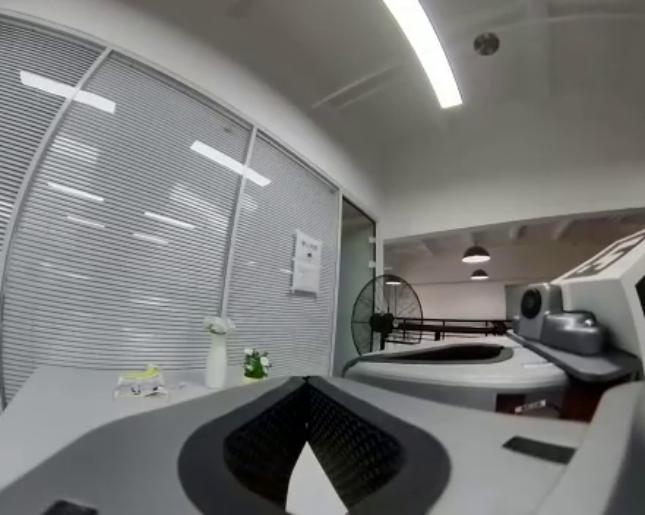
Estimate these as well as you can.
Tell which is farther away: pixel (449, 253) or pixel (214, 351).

Of pixel (449, 253) and pixel (214, 351), the more remote from the camera is pixel (449, 253).

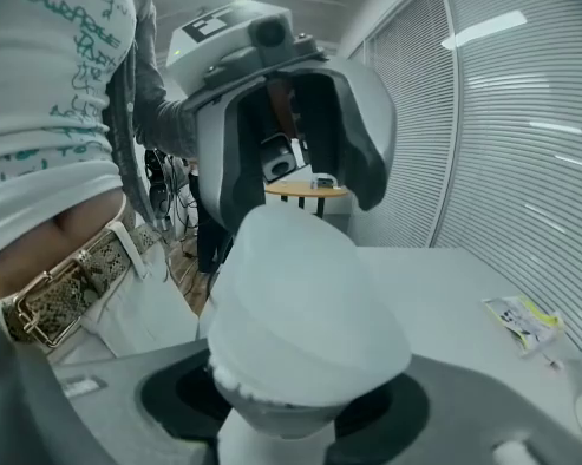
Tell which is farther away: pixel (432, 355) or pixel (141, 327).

Of pixel (432, 355) and pixel (141, 327), the more remote from the camera is pixel (432, 355).

